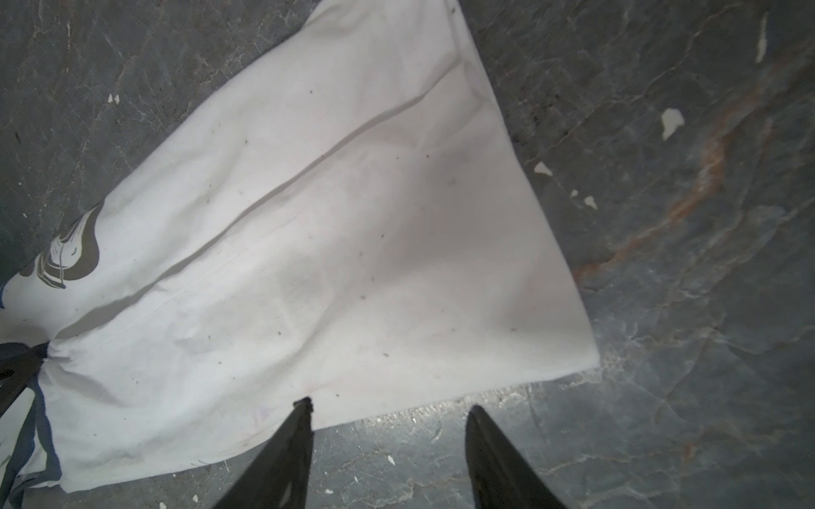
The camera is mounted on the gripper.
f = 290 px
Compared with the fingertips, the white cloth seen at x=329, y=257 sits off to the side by 38 mm to the left.
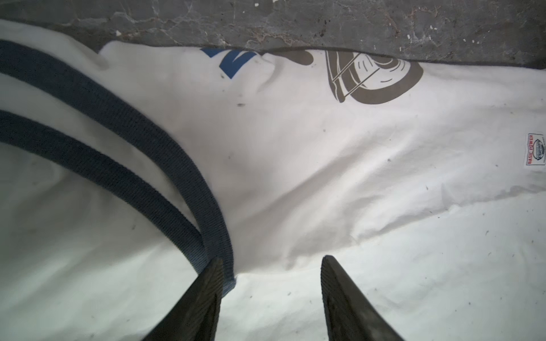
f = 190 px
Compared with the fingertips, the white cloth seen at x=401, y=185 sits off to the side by 114 mm to the right.
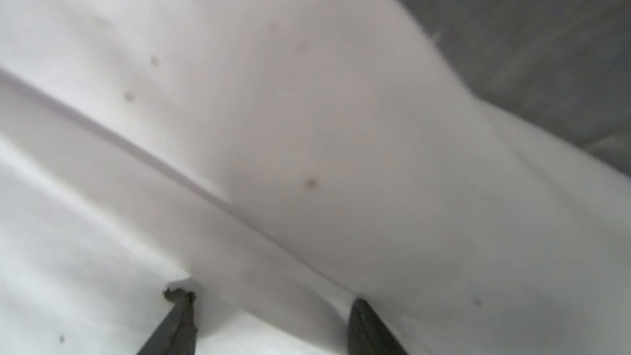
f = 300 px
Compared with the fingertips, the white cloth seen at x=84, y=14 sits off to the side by 51 mm to the left.
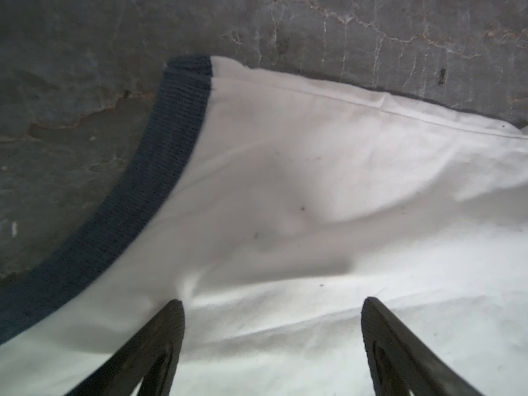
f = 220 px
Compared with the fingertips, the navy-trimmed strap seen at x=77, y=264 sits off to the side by 75 mm to the left.
